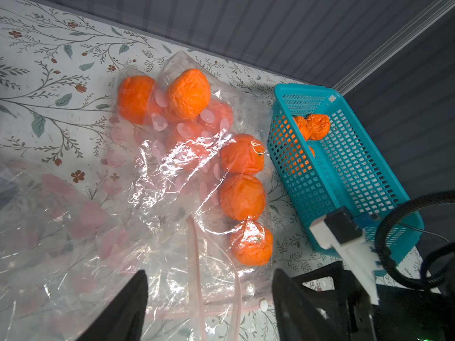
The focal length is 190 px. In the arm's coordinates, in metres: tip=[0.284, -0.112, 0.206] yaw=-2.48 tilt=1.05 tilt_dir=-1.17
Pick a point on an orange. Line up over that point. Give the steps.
Orange: at (189, 90)
Spot straight below the gripper: (148, 284)
Error right in the image ≈ 0.002 m
Error up in the image ≈ 0.209 m
Image right, in the arm's axes = (cos(yaw), sin(yaw)) = (cos(-2.48), sin(-2.48)) = (-0.789, -0.614)
Image up, in the arm's axes = (-sin(yaw), cos(yaw)) = (0.614, -0.789)
Move = error right * image right + error up * image up = 0.002 * (-0.789, -0.614) + 0.209 * (0.614, -0.789) = (0.127, -0.166) m
New position = tip + move = (0.284, -0.112) + (0.127, -0.166) = (0.411, -0.278) m
Length of the move = sqrt(0.127^2 + (-0.166)^2) = 0.209 m
Lined up before the move (within 0.02 m)? 0.209 >= 0.02, so no
